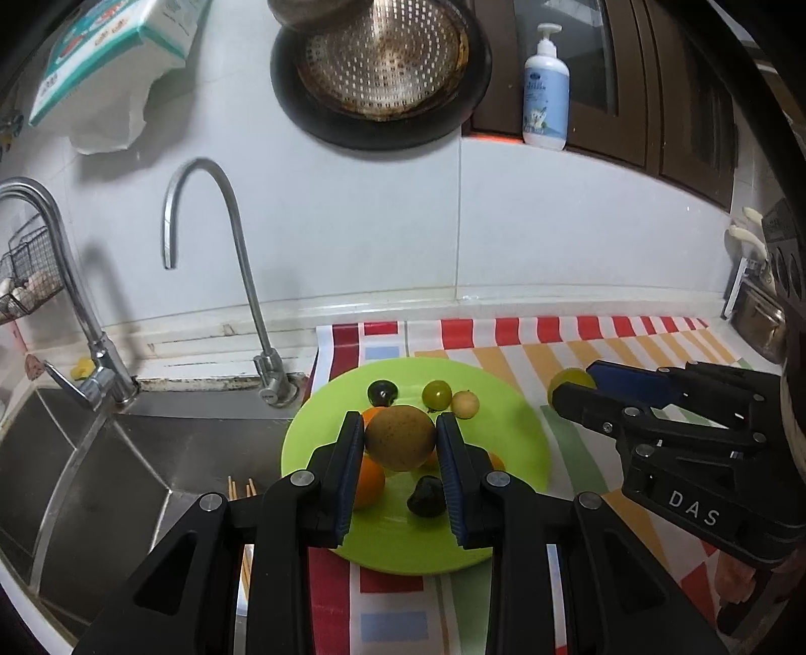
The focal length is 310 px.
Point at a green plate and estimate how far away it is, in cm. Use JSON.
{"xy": [390, 540], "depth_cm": 17.5}
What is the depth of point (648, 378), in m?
0.122
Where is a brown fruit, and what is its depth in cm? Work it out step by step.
Pixel: (401, 435)
Endpoints: (380, 464), (421, 410)
Size in pixels = √((421 − 380)² + (464 − 410)²) = 68 px
Real size ≈ 2.6 cm
Distance = focal length × real size ÷ size in pixels = 310 × 2.6 ÷ 68 = 11.9 cm
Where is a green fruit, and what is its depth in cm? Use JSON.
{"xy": [438, 394], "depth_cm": 27.3}
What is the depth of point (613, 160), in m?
0.343
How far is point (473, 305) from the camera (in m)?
0.384
